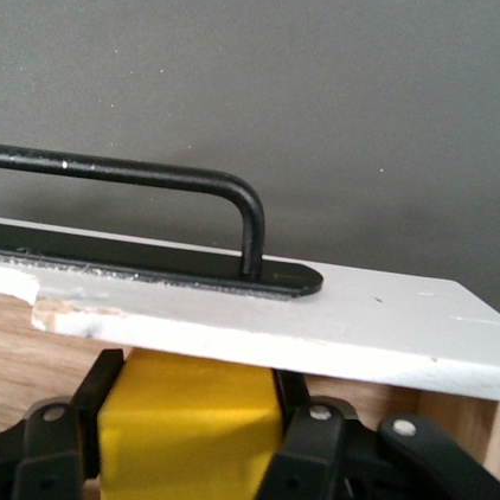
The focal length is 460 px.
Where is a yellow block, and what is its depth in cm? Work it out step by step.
Pixel: (190, 425)
Edge pixels: (98, 424), (280, 424)
Apparent span = 280 − 98 = 182 px
Physical span ≈ 4.7 cm
Depth = focal length × physical span / apparent span = 460 × 4.7 / 182 = 11.9 cm
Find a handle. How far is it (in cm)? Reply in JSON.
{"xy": [222, 185], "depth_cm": 14.5}
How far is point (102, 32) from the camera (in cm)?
28.4
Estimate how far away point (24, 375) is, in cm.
19.4
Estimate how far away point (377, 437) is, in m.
0.109
